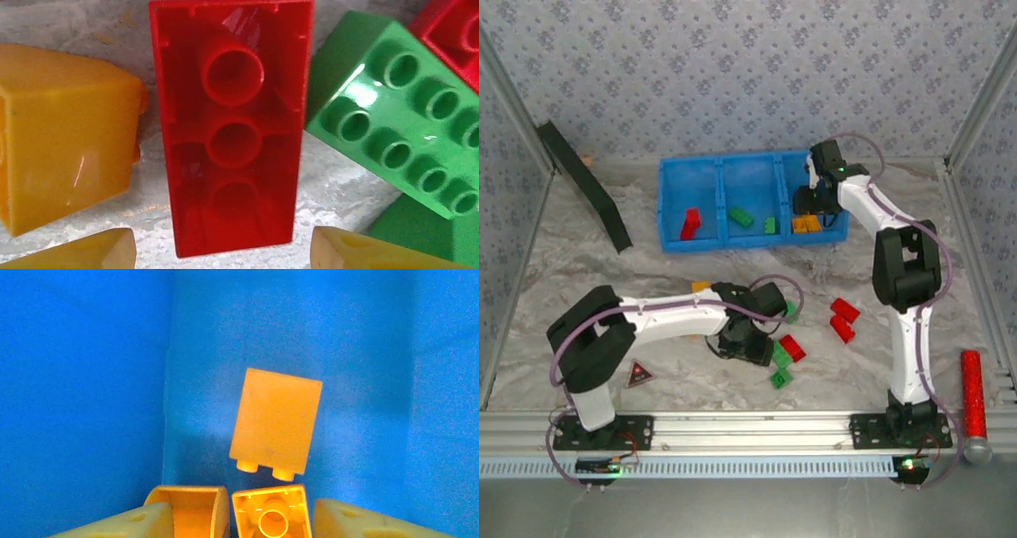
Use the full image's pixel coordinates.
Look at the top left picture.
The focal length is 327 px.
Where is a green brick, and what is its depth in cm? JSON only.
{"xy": [396, 132], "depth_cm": 8.3}
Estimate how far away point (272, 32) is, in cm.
6.7
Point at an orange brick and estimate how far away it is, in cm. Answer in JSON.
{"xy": [39, 139], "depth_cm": 6.0}
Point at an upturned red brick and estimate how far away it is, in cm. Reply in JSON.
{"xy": [230, 135], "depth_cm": 7.8}
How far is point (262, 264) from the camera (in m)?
0.124
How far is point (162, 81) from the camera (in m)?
0.065
